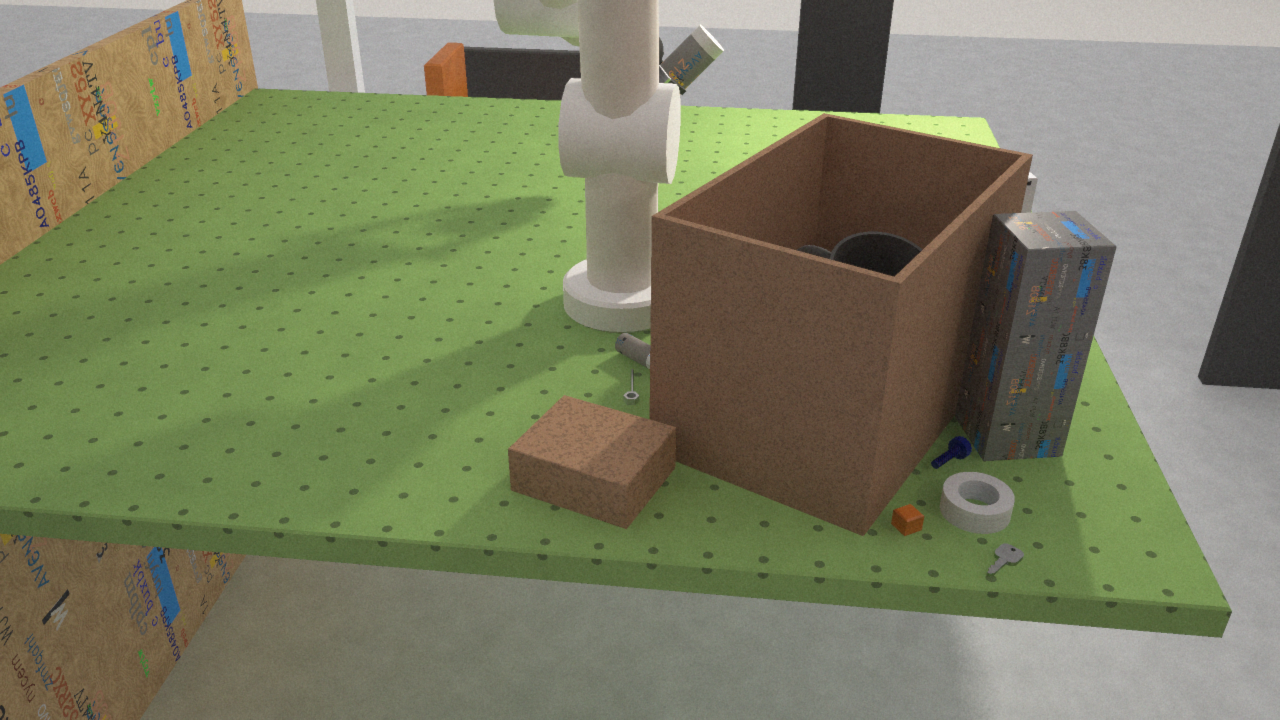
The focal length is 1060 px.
Straight-line distance, the key at pixel (1005, 558) to pixel (781, 448)? Use cm. Roughly is fine.
Around 19 centimetres.
Can you estimate how far the box at pixel (1032, 333) is from pixel (1105, 338)? Use cm. Roughly is fine.
Around 191 centimetres.
Estimate the distance from the camera to the key at pixel (1005, 558). Use cm. Roughly is fine.
Around 80 centimetres.
Guess how far the box at pixel (1032, 333) is from the lens. Use cm. Roughly is fine.
Around 85 centimetres.
